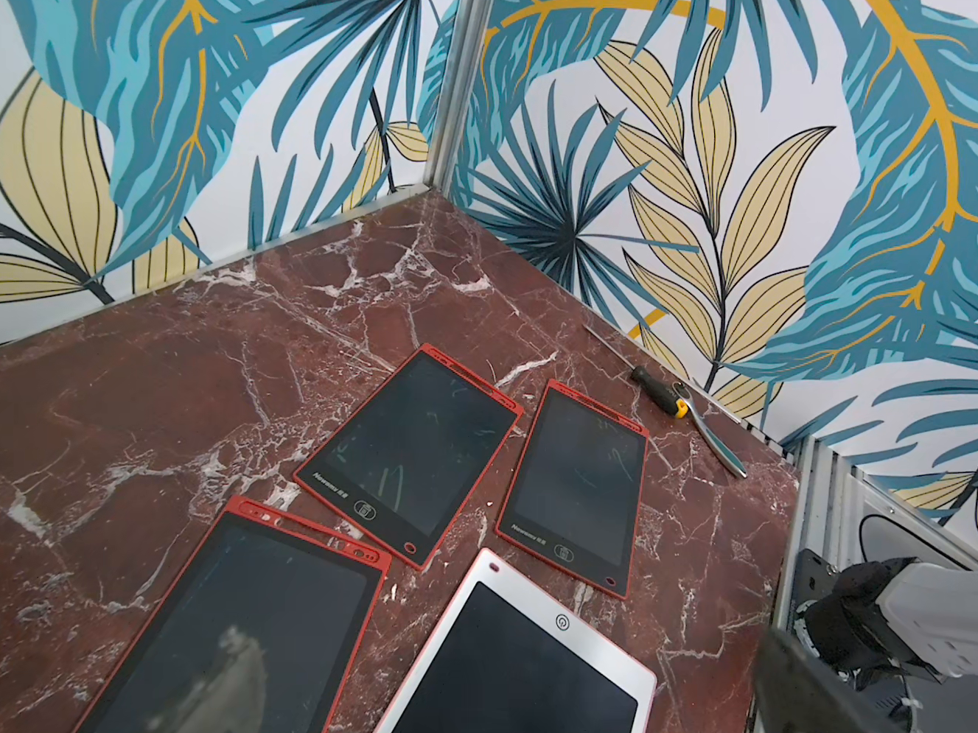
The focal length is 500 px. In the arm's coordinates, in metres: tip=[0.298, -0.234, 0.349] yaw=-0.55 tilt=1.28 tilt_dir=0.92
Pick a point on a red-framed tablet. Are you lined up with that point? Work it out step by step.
Red-framed tablet: pixel (201, 723)
Going straight down, the gripper lands: below the picture
Error right in the picture: about -0.049 m
Error up in the picture: about -0.014 m (as if seen from straight overhead; perspective puts the point's pixel above the landing spot)
Picture right, in the arm's axes = (cos(yaw), sin(yaw)) = (cos(-0.55), sin(-0.55)) = (0.853, -0.523)
Picture up, in the arm's axes = (-sin(yaw), cos(yaw)) = (0.523, 0.853)
Move = error right * picture right + error up * picture up = -0.049 * (0.853, -0.523) + (-0.014) * (0.523, 0.853) = (-0.049, 0.014) m
Target = tip + move = (0.298, -0.234) + (-0.049, 0.014) = (0.249, -0.220) m
Length of the move = sqrt((-0.049)^2 + 0.014^2) = 0.051 m
Lined up (within 0.02 m)? 0.051 >= 0.02, so no
